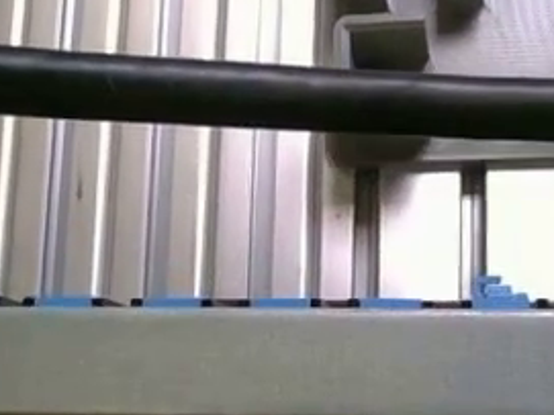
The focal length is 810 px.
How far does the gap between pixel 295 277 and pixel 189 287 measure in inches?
1.57

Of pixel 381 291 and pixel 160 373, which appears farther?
pixel 381 291

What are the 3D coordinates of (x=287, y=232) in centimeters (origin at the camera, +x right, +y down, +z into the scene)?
(0.4, 0.9, 30.1)

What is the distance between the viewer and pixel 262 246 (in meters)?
0.302

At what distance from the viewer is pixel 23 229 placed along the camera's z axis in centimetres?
32.1

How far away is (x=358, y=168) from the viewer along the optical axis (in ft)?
0.993

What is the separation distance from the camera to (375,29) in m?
0.268

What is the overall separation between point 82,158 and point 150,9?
0.064 metres

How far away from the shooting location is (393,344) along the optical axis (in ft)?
0.384

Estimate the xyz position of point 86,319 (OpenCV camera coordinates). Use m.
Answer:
(-0.029, 0.017, 0.127)

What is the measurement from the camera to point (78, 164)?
1.060ft

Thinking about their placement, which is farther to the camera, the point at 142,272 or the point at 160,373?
the point at 142,272

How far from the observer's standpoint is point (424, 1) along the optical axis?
302 millimetres

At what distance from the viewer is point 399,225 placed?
294mm

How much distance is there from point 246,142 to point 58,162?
7.3 centimetres

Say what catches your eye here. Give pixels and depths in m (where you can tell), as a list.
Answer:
- black cable (352, 101)
- case wall (352, 364): 0.118 m

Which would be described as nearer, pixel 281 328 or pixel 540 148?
pixel 281 328
